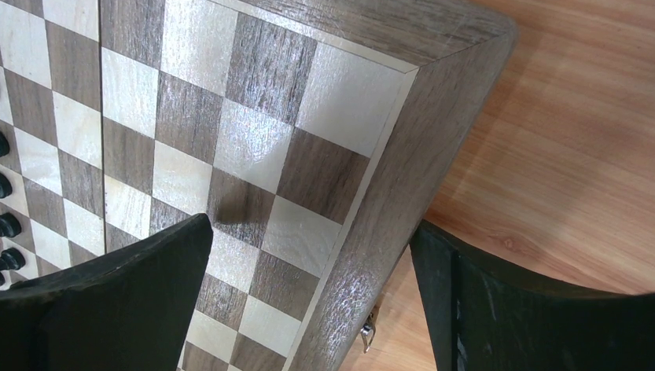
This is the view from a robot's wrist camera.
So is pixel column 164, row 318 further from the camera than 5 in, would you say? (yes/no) No.
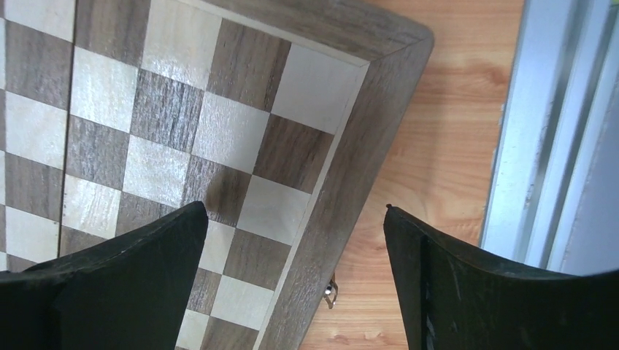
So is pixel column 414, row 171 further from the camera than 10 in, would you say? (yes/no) No.
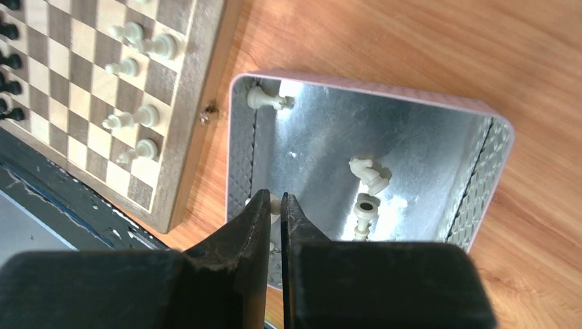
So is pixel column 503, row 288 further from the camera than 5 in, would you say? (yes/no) Yes.
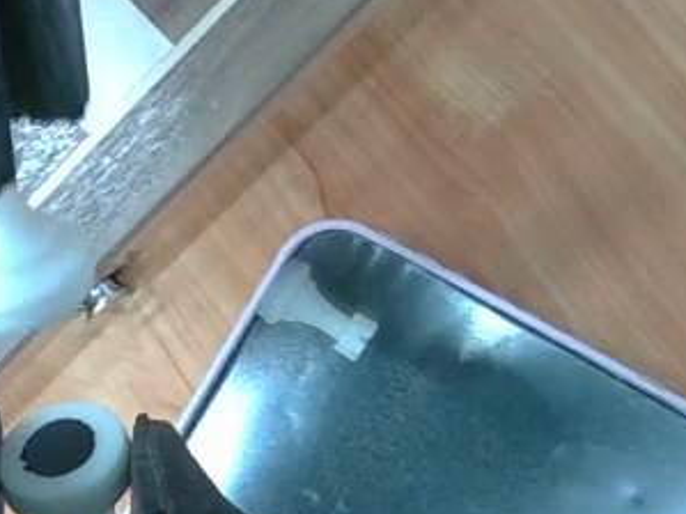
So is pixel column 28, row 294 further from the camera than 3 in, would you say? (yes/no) Yes.
